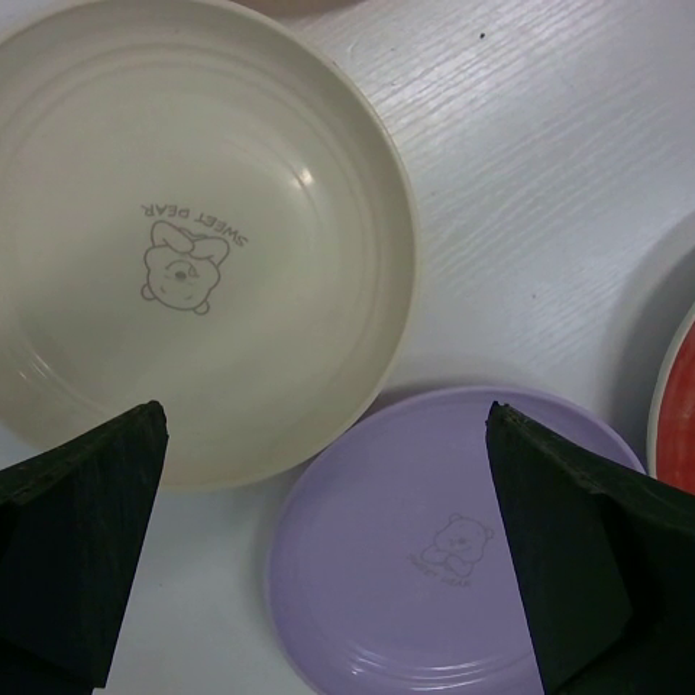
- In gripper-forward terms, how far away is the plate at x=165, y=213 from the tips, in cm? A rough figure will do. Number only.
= 12
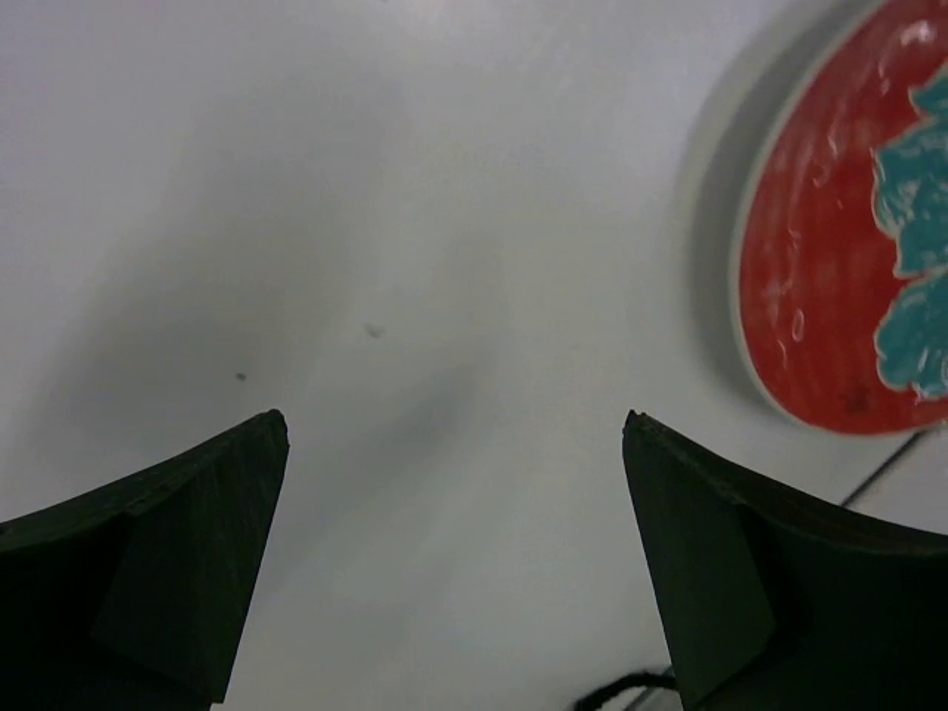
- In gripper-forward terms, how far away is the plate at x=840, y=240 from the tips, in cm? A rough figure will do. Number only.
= 12
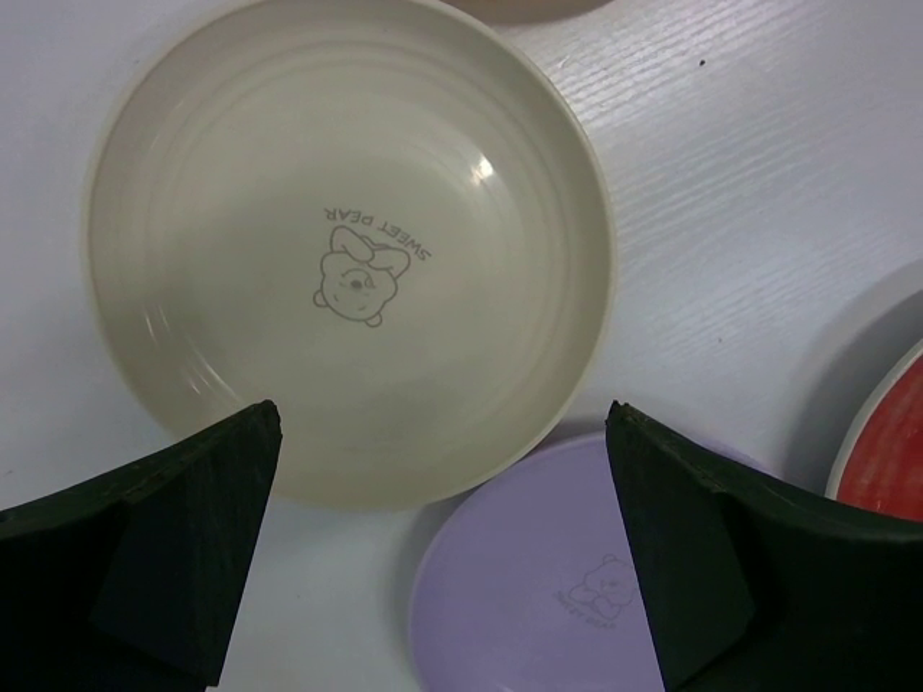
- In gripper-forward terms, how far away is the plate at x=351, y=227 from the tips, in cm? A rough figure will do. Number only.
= 10
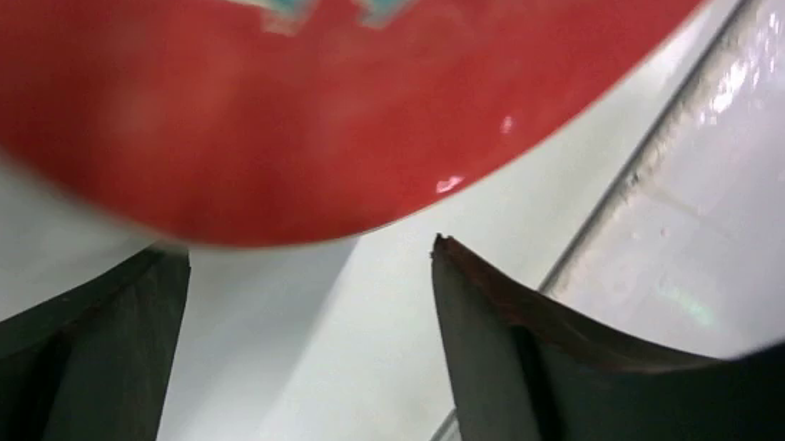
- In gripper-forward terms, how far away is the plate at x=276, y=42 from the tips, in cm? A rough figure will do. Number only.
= 3
